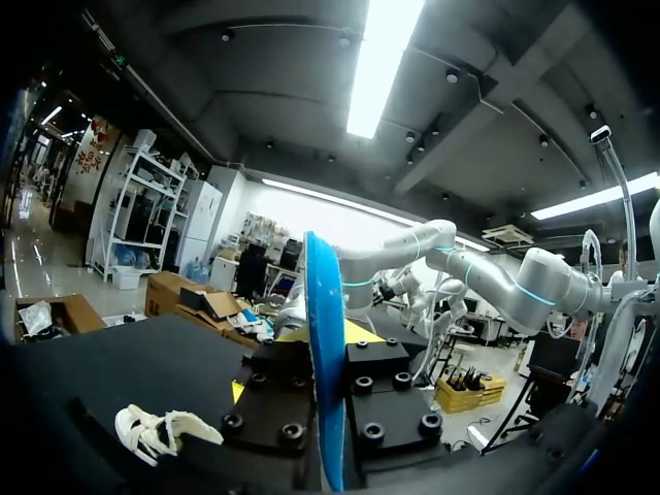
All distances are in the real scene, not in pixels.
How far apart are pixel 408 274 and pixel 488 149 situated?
2.706 metres

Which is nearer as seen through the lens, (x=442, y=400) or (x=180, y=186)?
(x=442, y=400)

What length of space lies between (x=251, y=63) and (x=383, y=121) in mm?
2121

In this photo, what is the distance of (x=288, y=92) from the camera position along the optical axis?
2.663m

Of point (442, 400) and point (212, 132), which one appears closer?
point (442, 400)

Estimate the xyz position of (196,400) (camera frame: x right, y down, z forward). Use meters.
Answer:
(-0.277, 0.325, 0.289)

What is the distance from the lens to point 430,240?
0.625 meters

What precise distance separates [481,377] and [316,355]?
256.7cm

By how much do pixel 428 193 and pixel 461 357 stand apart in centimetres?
347.2

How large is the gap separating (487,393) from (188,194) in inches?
208.35

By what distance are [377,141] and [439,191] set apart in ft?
6.720

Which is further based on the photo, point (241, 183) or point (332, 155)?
point (241, 183)

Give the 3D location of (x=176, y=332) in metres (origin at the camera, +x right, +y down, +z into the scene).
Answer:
(-0.499, 0.292, 0.525)

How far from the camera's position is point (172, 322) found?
0.572 m

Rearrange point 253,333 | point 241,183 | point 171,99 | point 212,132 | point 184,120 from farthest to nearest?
1. point 241,183
2. point 212,132
3. point 184,120
4. point 171,99
5. point 253,333

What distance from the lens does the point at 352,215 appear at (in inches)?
193.50

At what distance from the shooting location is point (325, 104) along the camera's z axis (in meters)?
2.791

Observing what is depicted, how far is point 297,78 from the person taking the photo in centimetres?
235.1

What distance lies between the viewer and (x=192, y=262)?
3509mm

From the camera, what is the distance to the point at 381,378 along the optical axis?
69mm

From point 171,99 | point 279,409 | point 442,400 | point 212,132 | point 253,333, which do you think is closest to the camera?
point 279,409

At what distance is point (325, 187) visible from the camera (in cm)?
448.3

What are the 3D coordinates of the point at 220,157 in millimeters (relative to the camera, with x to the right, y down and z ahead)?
(-2523, -1906, 4191)
